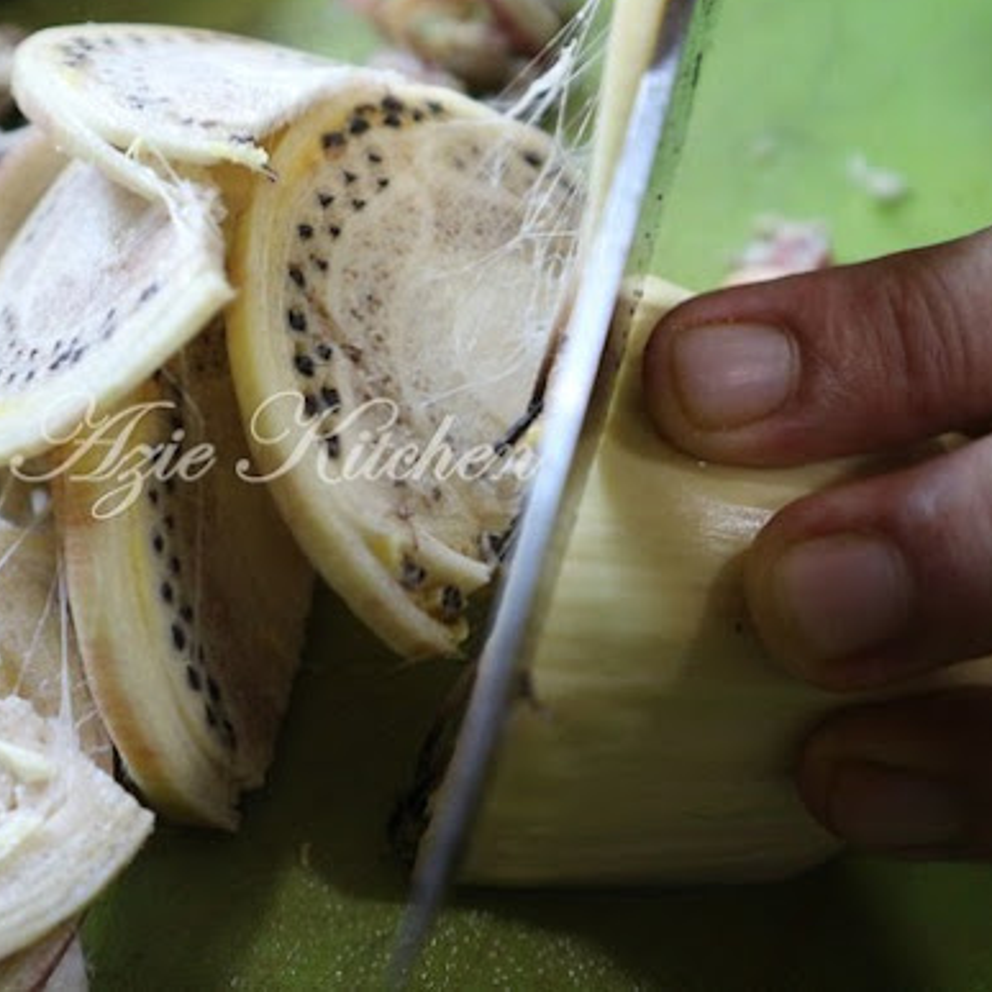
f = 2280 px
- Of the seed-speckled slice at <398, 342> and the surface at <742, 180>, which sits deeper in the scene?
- Of the seed-speckled slice at <398, 342> and the surface at <742, 180>, the camera is farther from the surface at <742, 180>.
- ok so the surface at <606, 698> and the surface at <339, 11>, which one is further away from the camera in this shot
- Of the surface at <606, 698> and the surface at <339, 11>, the one farther from the camera is the surface at <339, 11>.
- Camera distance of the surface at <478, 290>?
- The surface at <478, 290> sits 25.0 centimetres from the camera.
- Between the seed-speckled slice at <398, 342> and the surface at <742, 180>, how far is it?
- Between the surface at <742, 180> and the seed-speckled slice at <398, 342>, the distance is 7.8 centimetres.
